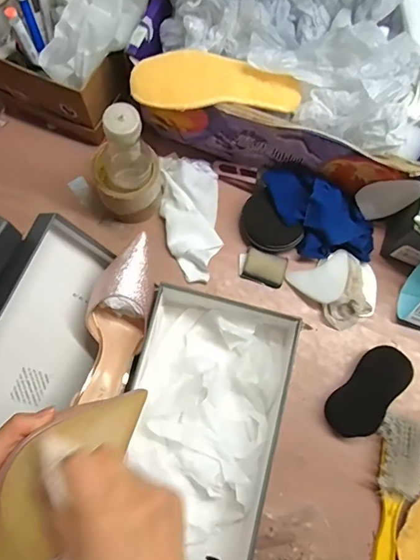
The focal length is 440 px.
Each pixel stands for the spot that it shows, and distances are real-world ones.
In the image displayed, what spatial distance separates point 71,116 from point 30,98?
0.065 m

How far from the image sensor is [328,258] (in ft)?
2.059

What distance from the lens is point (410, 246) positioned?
0.581 meters

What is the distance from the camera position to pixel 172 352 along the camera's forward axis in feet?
1.901

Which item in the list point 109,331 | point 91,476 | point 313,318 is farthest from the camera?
point 313,318

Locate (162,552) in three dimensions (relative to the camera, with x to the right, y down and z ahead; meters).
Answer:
(-0.030, 0.173, 0.267)

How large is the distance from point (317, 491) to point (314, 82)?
0.516 meters

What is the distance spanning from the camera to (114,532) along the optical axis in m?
0.250

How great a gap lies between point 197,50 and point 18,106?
0.298 meters

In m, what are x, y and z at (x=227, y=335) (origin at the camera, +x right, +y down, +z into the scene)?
(0.022, 0.072, 0.560)

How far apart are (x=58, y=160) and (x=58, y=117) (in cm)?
7.2

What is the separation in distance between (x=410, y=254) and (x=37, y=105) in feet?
1.870

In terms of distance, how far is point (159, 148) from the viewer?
27.33 inches

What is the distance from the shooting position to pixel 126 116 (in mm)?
477

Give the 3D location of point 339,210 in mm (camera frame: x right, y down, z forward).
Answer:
(175, -92, 599)

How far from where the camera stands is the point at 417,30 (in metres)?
0.585

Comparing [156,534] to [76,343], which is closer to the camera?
[156,534]

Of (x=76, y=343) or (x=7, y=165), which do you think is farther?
(x=7, y=165)

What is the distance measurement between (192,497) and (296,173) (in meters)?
0.451

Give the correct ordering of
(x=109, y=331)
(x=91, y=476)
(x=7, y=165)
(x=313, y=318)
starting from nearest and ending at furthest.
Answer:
(x=91, y=476) < (x=109, y=331) < (x=313, y=318) < (x=7, y=165)

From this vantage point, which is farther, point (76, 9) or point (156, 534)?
point (76, 9)

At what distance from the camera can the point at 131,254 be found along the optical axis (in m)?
0.517

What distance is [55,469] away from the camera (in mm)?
273
